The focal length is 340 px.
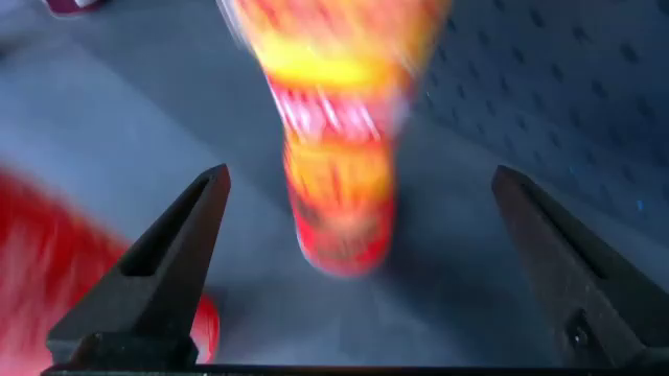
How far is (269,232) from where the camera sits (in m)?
0.249

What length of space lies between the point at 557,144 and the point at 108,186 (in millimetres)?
340

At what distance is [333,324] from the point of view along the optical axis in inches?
8.44

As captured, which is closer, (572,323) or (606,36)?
(572,323)

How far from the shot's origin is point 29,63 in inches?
14.15

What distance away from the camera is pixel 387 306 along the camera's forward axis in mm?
219

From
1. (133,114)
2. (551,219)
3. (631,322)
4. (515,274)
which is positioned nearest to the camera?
(631,322)

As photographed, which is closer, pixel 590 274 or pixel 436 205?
pixel 590 274

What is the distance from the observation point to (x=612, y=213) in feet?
0.821

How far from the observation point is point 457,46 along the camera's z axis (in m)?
0.245

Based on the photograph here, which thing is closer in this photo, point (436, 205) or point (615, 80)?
point (615, 80)

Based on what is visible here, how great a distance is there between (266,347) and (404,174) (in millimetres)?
157

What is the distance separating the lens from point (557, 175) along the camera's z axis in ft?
0.852

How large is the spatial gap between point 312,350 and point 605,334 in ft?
0.542

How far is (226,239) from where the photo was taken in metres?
0.246

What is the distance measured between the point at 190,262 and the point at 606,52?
0.761 feet

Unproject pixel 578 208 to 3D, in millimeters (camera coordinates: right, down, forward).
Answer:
(184, 12, 257)

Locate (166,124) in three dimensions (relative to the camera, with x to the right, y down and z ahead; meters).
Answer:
(-0.149, -0.060, 0.307)

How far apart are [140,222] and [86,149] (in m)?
0.099

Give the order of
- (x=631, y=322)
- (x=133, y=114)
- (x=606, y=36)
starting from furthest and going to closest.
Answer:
(x=133, y=114) → (x=606, y=36) → (x=631, y=322)

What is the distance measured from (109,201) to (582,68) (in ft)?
1.100

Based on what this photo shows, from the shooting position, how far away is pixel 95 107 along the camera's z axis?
321 millimetres

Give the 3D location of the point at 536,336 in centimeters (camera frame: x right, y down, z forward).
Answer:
(12.3, 8.7, 20.8)
